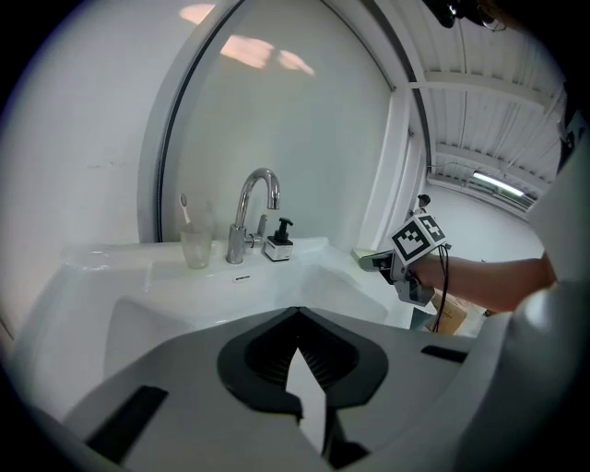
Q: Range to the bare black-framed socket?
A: not in view
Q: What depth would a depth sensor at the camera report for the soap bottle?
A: 43.9 cm
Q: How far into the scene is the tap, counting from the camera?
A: 36.1 cm
